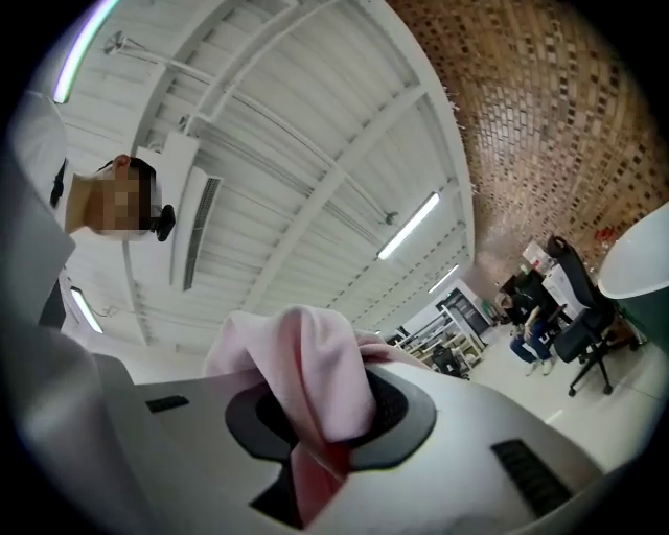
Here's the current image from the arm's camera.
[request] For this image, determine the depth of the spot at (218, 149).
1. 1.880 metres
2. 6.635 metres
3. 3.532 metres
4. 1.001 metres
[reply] 4. 1.001 metres
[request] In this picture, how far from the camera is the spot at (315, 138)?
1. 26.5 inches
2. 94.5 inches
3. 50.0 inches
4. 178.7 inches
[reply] 3. 50.0 inches
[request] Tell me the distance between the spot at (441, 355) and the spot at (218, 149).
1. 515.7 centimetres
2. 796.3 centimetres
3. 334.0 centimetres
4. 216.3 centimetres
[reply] 1. 515.7 centimetres
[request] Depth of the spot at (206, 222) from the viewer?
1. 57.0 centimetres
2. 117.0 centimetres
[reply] 2. 117.0 centimetres
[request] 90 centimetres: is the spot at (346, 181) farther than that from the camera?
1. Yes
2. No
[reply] 1. Yes
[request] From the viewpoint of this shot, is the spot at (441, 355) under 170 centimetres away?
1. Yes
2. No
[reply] 2. No
